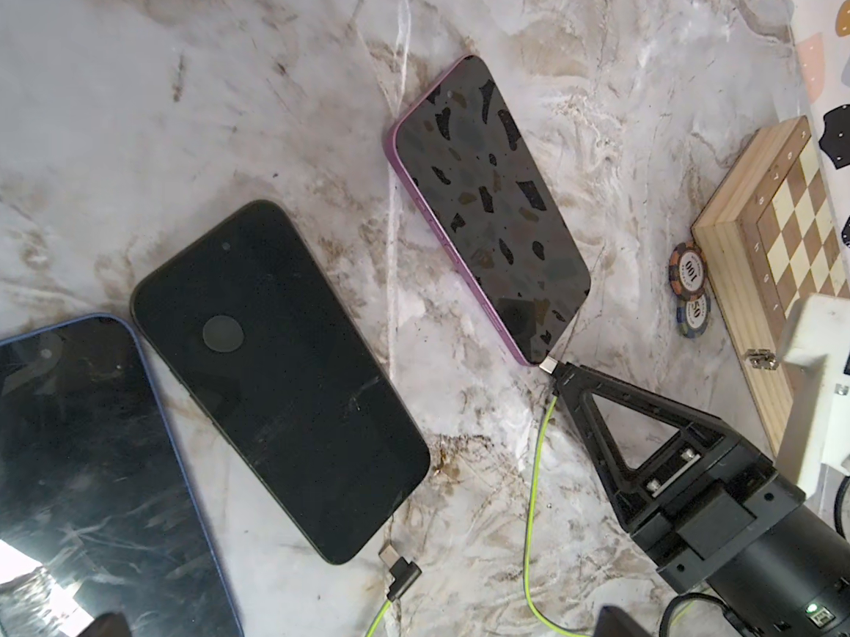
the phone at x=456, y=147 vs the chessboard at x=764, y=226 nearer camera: phone
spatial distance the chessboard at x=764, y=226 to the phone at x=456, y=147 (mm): 258
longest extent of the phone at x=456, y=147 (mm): 143
